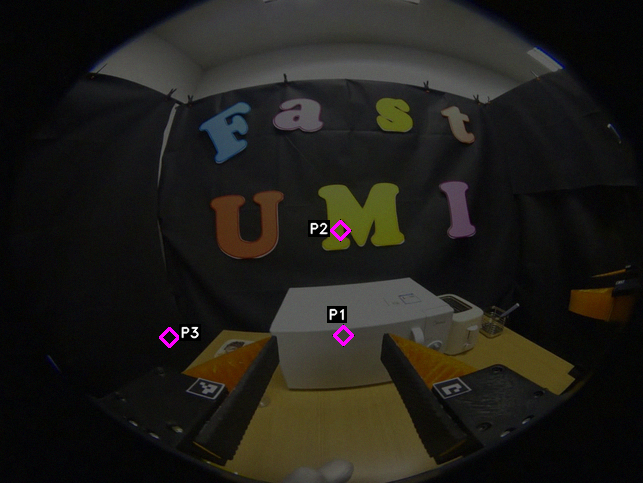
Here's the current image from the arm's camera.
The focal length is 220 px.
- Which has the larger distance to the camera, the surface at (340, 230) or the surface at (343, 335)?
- the surface at (340, 230)
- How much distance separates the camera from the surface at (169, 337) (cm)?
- 67 centimeters
